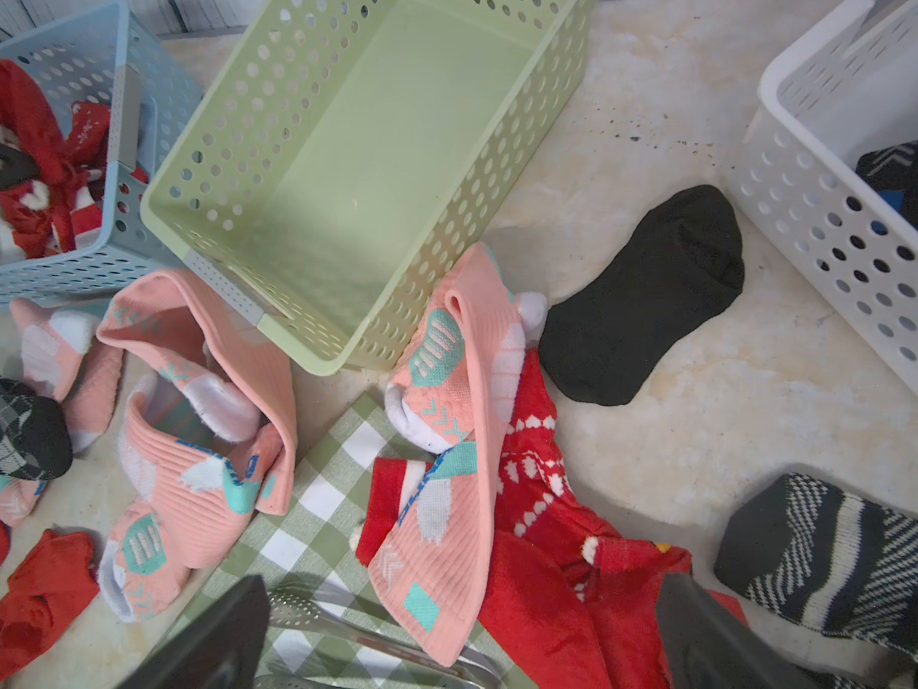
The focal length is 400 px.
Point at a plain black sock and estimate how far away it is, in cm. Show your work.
Position in the image: (643, 297)
Endpoints: (611, 261), (684, 336)
Size in pixels = √((684 - 611)² + (336 - 261)²) = 105 px
Physical size ≈ 6.5 cm
Distance from the camera = focal length · physical size / size in pixels = 400 · 6.5 / 105 = 24.8 cm
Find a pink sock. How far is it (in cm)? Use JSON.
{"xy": [459, 458], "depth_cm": 26.0}
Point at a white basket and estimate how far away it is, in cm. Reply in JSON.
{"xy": [817, 235], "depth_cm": 21.8}
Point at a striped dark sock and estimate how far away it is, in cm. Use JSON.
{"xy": [866, 563], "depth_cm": 21.3}
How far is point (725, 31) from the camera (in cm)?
28.3
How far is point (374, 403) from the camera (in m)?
0.296
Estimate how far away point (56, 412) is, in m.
0.348
